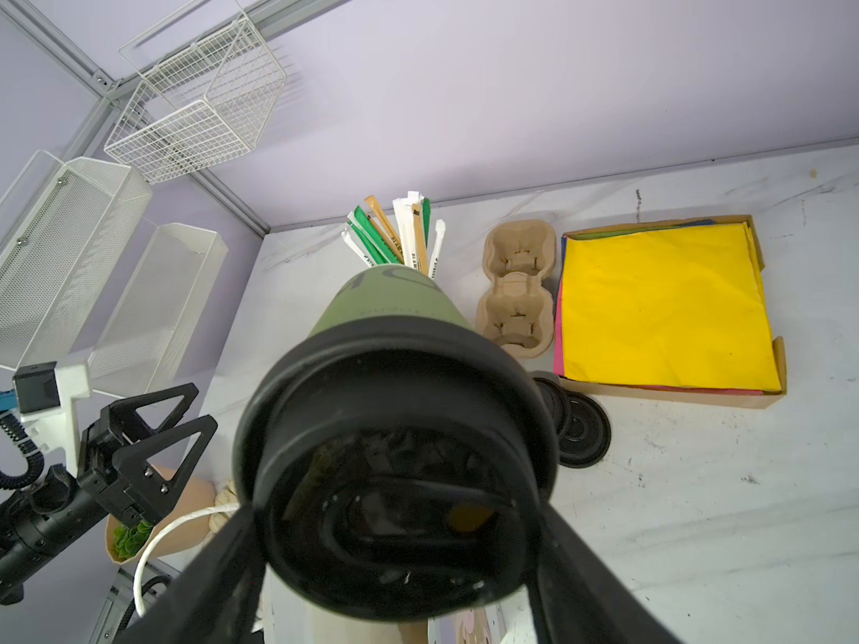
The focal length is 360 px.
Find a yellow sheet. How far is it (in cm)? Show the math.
Position in the image: (663, 296)
Endpoints: (663, 230), (672, 386)
Apparent size = √((672 − 663)² + (386 − 230)²) = 156 px
Physical size ≈ 19.2 cm
Distance = focal length × physical size ÷ apparent size = 360 × 19.2 ÷ 156 = 44.3 cm
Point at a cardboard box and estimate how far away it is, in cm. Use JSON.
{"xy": [703, 396], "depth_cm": 39.8}
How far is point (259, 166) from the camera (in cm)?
79.3
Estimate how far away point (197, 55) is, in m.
0.555
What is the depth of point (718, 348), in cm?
39.8
